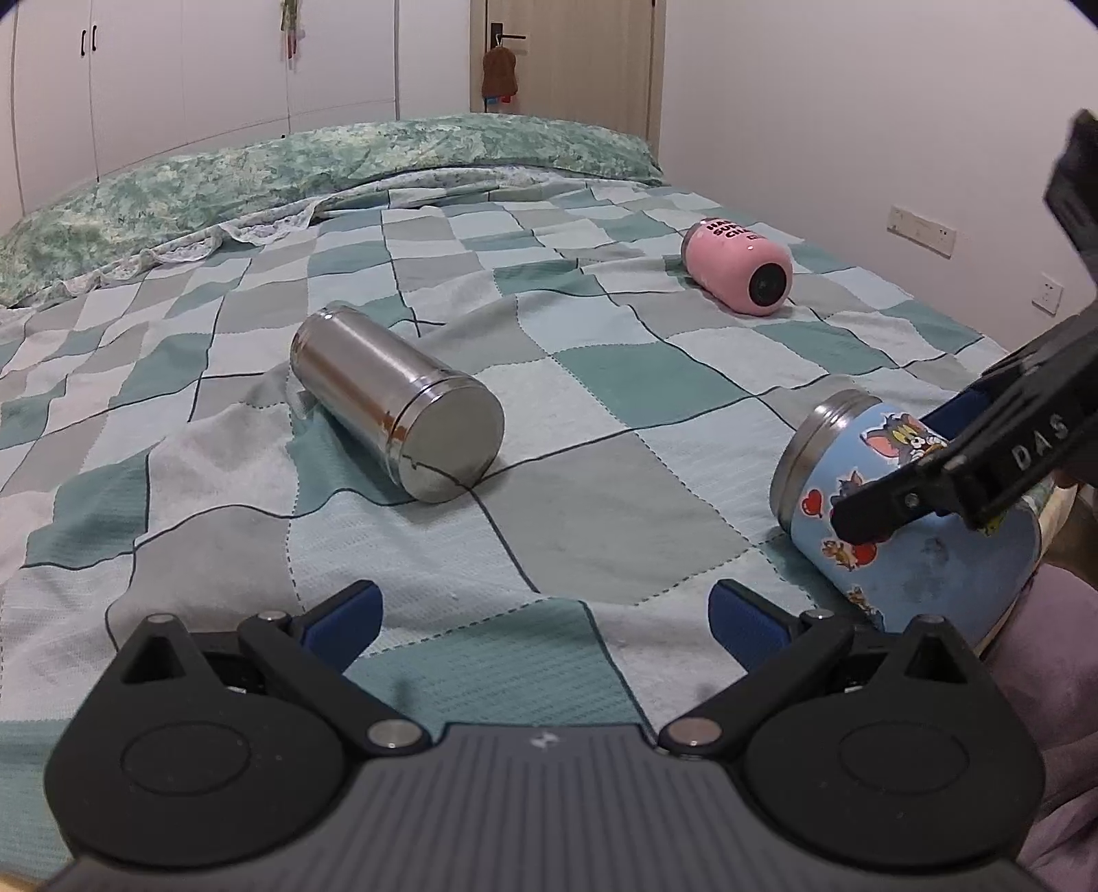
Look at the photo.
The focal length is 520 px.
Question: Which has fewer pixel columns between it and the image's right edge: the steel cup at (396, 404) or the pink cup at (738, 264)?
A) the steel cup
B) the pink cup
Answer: B

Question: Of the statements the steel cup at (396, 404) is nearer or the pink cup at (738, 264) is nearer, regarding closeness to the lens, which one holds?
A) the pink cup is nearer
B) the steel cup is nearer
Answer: B

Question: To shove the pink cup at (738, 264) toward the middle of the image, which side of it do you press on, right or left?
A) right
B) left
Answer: A

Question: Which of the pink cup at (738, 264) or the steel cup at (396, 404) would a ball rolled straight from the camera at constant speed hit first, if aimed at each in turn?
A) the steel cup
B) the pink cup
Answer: A

